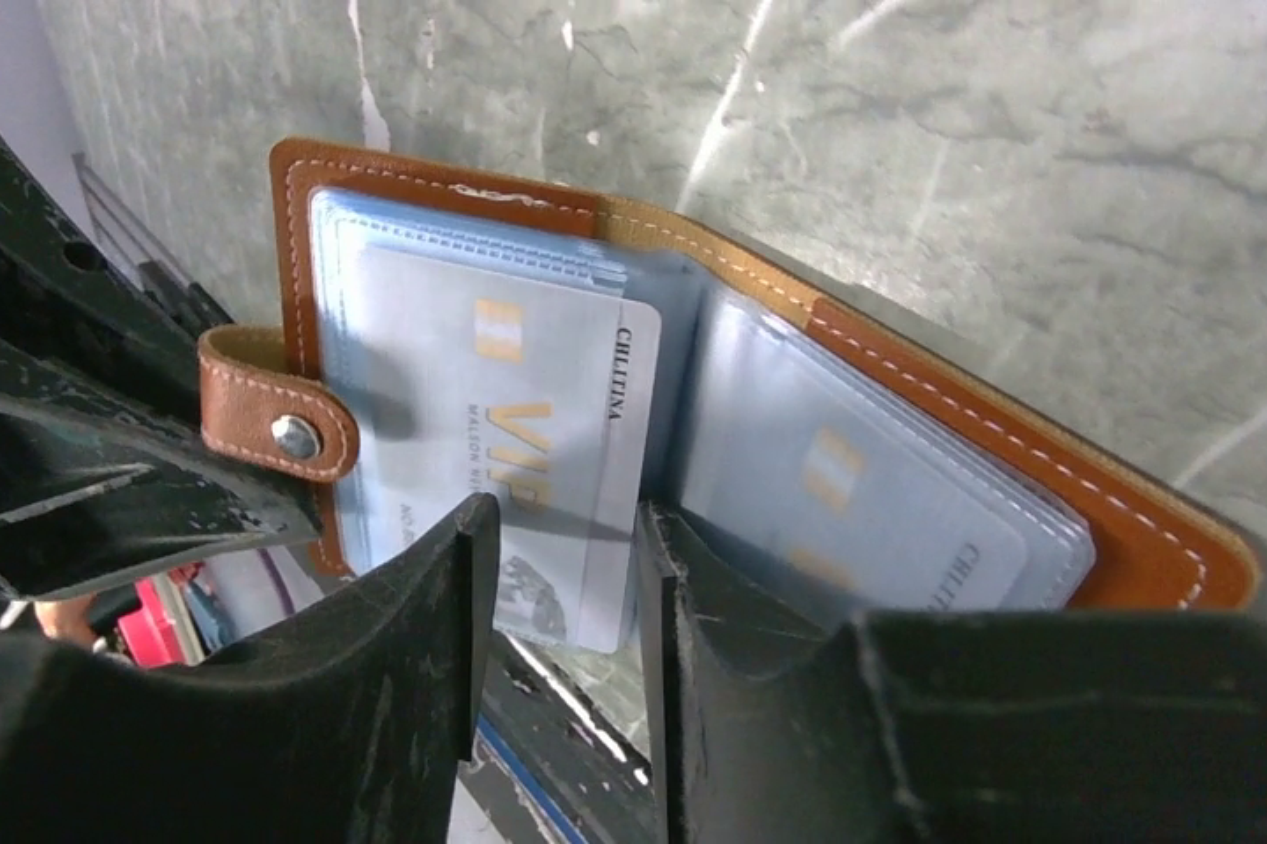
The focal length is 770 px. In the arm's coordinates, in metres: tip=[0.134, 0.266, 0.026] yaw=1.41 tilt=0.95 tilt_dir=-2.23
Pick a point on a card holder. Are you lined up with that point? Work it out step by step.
Card holder: pixel (1176, 561)
Where the gripper would land, going straight down: (567, 514)
Offset right in the image: about 0.089 m
Offset up in the image: about 0.033 m (measured in the arm's xy plane; from this camera angle, the point appears below the landing spot)
Image right, in the arm's axes = (cos(yaw), sin(yaw)) = (cos(1.41), sin(1.41)) = (0.160, 0.987)
Image up, in the arm's axes = (-sin(yaw), cos(yaw)) = (-0.987, 0.160)
Move = offset right * image right + offset up * image up = 0.089 * (0.160, 0.987) + 0.033 * (-0.987, 0.160) = (-0.018, 0.093) m
Goal = tip + move = (0.134, 0.266) + (-0.018, 0.093) = (0.116, 0.359) m
Distance to move = sqrt((-0.018)^2 + 0.093^2) = 0.095 m
Lined up (within 0.02 m)? 0.095 >= 0.02, so no
